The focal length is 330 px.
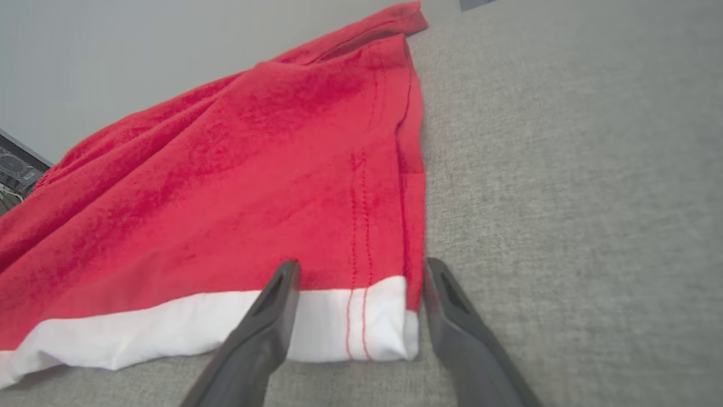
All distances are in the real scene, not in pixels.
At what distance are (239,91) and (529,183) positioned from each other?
0.486ft

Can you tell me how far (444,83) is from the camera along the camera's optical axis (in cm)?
15.7

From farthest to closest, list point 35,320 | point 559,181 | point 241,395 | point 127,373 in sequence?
point 35,320
point 127,373
point 559,181
point 241,395

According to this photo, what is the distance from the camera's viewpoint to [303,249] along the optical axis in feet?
0.37

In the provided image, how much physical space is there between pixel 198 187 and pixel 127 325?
7.3cm

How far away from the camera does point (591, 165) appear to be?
9.6 centimetres

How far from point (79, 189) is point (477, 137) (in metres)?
0.21

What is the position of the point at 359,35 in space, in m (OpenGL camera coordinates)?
(-0.001, 0.107, -0.210)

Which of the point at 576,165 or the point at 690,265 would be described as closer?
the point at 690,265

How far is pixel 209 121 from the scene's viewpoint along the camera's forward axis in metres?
0.18

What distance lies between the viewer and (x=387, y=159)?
0.12 meters

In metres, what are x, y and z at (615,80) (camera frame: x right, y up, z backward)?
(0.088, 0.043, -0.113)

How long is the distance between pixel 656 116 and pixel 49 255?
0.27 metres

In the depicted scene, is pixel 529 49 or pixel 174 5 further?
pixel 174 5

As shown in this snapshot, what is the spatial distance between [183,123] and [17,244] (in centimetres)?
11.6

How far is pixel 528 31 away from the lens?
15.8 centimetres

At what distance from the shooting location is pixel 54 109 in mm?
632

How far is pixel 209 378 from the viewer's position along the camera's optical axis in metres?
0.06

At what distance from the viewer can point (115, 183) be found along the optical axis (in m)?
0.18

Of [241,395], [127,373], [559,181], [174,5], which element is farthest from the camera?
[174,5]

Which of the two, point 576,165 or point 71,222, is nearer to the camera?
point 576,165

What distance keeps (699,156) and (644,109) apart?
0.02 meters

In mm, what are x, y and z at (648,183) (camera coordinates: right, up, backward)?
(76, 5, -86)
